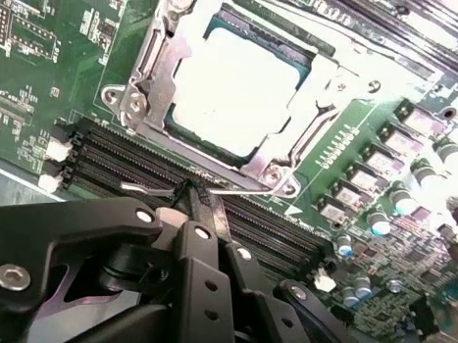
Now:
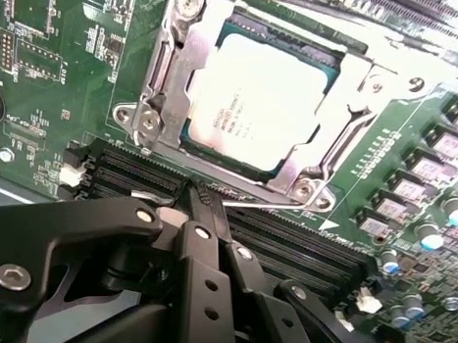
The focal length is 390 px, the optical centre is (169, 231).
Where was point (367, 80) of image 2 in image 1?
[333, 80]
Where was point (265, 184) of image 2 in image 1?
[239, 169]
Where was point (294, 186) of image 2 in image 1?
[265, 172]
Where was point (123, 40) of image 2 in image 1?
[116, 25]
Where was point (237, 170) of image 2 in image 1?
[214, 154]
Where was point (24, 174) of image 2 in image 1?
[7, 149]
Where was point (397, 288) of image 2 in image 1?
[349, 271]
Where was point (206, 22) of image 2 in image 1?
[195, 15]
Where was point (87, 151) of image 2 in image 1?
[75, 128]
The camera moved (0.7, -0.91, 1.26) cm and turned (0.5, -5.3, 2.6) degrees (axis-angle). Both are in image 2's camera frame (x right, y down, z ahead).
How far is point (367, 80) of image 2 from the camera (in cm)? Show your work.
Same point in image 1: (333, 80)
Lens distortion: small
Corrected for the turn = (333, 80) rotated by (-0.5, 5.3, -2.6) degrees = (369, 69)
Disparity in y = 69 - 80 = -11 px
Pixels from centre = 69 - 231 = -162 px
Depth = (focal length × move down - pixels from centre × move ahead) / disparity = (390 × (-0.91) - (-162) × 1.26) / (-11) = (-354.9 - (-204.12)) / (-11) = -150.78 / (-11) = 13.7 cm
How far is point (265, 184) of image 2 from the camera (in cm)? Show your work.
Same point in image 1: (239, 169)
Lens distortion: small
Corrected for the turn = (239, 169) rotated by (-0.5, 5.3, -2.6) degrees = (274, 167)
Disparity in y = 167 - 184 = -17 px
Pixels from centre = 167 - 231 = -64 px
Depth = (focal length × move down - pixels from centre × move ahead) / disparity = (390 × (-0.91) - (-64) × 1.26) / (-17) = (-354.9 - (-80.64)) / (-17) = -274.26 / (-17) = 16.1 cm
